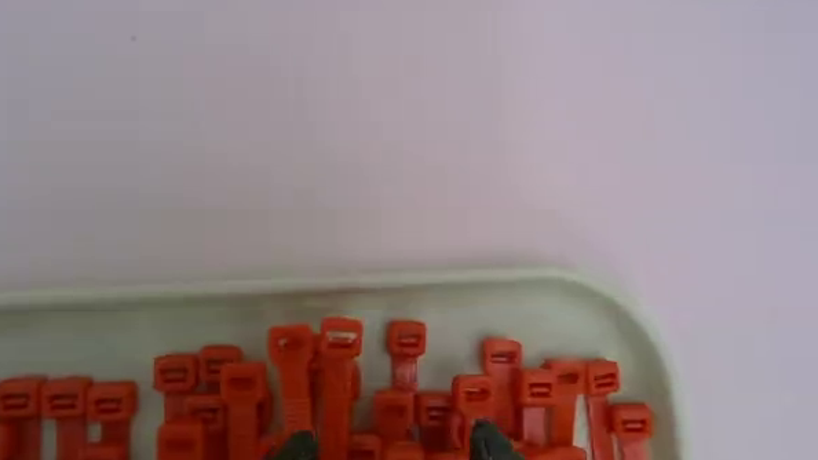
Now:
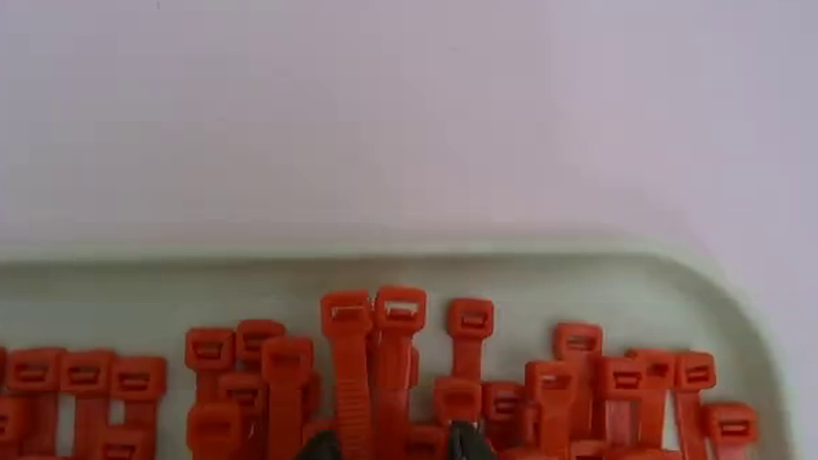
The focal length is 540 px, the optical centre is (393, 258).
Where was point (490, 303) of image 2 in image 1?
[423, 325]
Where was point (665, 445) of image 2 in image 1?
[575, 443]
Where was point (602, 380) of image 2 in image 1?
[519, 390]
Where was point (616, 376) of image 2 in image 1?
[530, 387]
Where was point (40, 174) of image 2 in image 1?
[14, 218]
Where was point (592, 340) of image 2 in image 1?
[513, 354]
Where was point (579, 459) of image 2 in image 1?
hidden
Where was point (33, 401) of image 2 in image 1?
[19, 426]
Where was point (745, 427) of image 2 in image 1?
[643, 425]
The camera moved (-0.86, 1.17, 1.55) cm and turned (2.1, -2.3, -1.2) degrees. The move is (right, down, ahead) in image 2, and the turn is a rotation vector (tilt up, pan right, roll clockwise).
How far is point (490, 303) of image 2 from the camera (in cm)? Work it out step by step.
Same point in image 1: (423, 325)
Lens distortion: small
Without the rotation = (423, 325) rotated by (-2.1, 2.3, 1.2) degrees = (443, 346)
Parallax in x = 443 − 490 = -47 px
Pixels from centre = 443 − 393 = 50 px
Depth = (focal length × move right − pixels from centre × move ahead) ÷ parallax = (540 × (-0.86) − 50 × 1.55) ÷ (-47) = (-464.4 − 77.5) ÷ (-47) = -541.9 ÷ (-47) = 11.5 cm
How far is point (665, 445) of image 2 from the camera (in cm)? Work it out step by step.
Same point in image 1: (575, 443)
Lens distortion: small
Without the rotation = (575, 443) rotated by (-2.1, 2.3, 1.2) degrees = (598, 472)
Parallax in x = 598 − 665 = -67 px
Pixels from centre = 598 − 393 = 205 px
Depth = (focal length × move right − pixels from centre × move ahead) ÷ parallax = (540 × (-0.86) − 205 × 1.55) ÷ (-67) = (-464.4 − 317.75) ÷ (-67) = -782.15 ÷ (-67) = 11.7 cm
